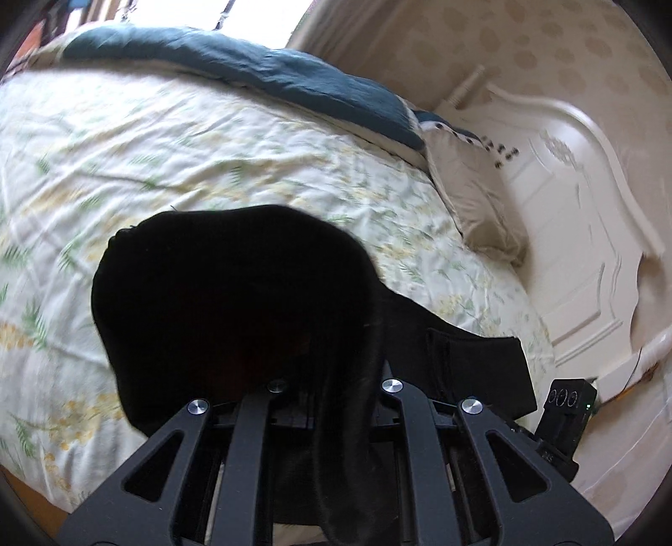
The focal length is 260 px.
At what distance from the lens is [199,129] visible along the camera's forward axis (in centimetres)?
35.2

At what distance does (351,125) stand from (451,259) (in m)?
0.470

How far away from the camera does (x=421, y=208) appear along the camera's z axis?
0.603 meters

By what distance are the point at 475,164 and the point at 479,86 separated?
2.684 ft

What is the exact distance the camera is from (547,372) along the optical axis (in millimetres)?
483

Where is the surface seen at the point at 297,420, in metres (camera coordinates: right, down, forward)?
(-0.012, 0.047, 0.071)

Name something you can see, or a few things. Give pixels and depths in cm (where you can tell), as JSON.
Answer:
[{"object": "white carved headboard", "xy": [579, 235]}, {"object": "beige pillow", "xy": [474, 201], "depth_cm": 63.3}]

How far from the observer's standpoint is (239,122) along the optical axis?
43.1cm

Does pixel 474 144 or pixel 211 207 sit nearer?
pixel 211 207

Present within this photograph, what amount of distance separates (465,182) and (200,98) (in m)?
0.735

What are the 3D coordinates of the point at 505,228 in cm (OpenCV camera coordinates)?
(51.7, -13.2, 65.8)

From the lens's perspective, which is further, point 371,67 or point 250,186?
point 371,67

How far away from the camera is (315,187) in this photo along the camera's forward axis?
1.378 feet

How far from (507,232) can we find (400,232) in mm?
443

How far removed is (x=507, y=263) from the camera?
2.307ft

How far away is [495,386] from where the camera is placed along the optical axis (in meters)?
0.311

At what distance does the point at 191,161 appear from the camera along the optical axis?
303 mm

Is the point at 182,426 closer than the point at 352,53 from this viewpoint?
Yes
